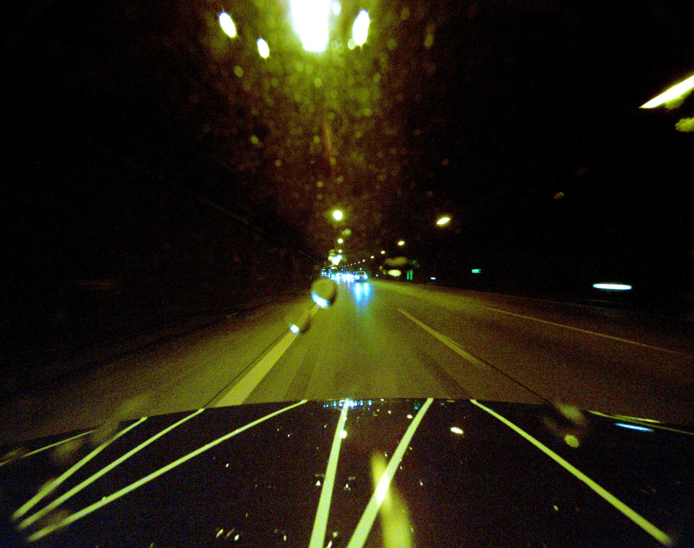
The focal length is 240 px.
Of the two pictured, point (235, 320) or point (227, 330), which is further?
point (235, 320)

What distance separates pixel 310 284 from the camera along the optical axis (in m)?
35.0

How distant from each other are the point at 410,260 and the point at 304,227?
84.2 ft

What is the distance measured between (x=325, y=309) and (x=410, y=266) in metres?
30.5

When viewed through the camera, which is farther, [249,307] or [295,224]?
[295,224]

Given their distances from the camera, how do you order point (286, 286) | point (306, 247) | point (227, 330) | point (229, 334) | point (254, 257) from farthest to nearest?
1. point (306, 247)
2. point (286, 286)
3. point (254, 257)
4. point (227, 330)
5. point (229, 334)

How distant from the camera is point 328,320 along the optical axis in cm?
880

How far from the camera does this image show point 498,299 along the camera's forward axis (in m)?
13.4

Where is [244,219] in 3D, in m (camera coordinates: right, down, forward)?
(-5.23, -2.92, 12.32)

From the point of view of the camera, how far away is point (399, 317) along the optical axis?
9.10 m

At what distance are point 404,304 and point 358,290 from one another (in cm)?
1110

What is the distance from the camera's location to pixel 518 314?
8954 millimetres

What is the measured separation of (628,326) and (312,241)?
23.1 metres

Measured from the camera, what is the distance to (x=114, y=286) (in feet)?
17.8

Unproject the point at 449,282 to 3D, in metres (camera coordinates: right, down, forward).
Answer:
(10.59, 0.59, 25.56)

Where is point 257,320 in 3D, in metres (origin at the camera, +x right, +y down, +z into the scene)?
(-3.53, 1.69, 9.51)

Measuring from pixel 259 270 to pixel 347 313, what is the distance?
683cm

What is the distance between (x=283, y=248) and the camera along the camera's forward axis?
20.1 meters

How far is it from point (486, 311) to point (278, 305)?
10.5 meters

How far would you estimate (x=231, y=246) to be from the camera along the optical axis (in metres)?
10.9

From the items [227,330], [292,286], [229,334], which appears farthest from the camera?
[292,286]

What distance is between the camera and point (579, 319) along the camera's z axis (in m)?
7.84

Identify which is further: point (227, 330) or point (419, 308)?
point (419, 308)
